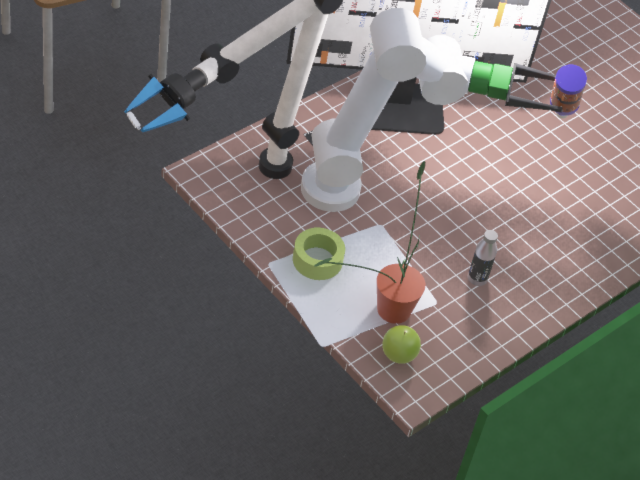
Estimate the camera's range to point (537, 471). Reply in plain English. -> Looks like 11.5 ft.
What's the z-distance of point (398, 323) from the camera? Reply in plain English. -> 11.4 ft or so.
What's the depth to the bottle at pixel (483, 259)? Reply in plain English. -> It's roughly 11.5 ft from the lens.
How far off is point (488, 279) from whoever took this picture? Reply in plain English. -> Approximately 11.8 ft.
